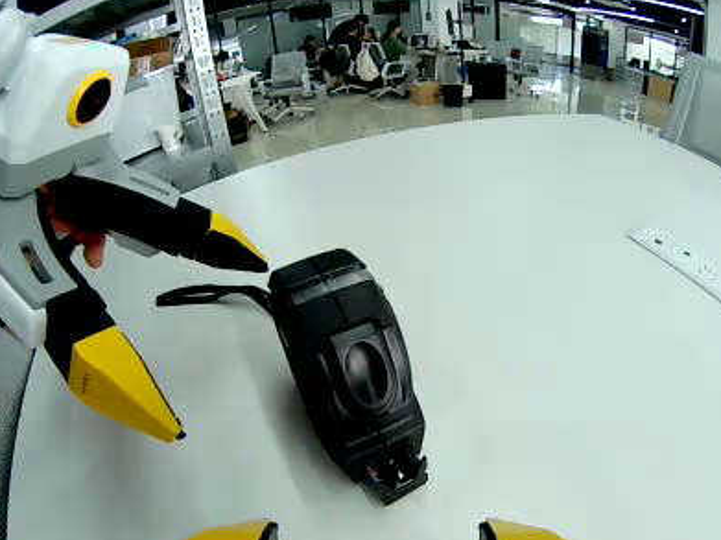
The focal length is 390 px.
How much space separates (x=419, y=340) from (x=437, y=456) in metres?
0.082

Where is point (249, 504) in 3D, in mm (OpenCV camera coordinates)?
(-54, 110, 158)

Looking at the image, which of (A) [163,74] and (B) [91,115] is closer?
(B) [91,115]

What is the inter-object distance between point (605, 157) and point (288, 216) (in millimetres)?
495

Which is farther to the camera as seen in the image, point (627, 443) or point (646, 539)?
point (627, 443)

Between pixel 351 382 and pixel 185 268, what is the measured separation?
274mm

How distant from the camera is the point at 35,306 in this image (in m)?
0.101

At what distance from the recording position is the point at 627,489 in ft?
0.445

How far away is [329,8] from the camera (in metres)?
5.312

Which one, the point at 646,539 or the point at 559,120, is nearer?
the point at 646,539

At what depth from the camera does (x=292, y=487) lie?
0.164 metres

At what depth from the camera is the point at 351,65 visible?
4968mm

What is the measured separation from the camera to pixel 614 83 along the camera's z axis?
4.749 metres

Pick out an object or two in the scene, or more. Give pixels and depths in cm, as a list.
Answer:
- case (347, 365): 14.4 cm

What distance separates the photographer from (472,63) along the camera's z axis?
4.268m

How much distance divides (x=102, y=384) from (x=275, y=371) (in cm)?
13.2

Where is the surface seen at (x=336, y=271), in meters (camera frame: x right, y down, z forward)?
(-0.010, 0.001, 0.160)

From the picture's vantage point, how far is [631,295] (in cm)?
25.2
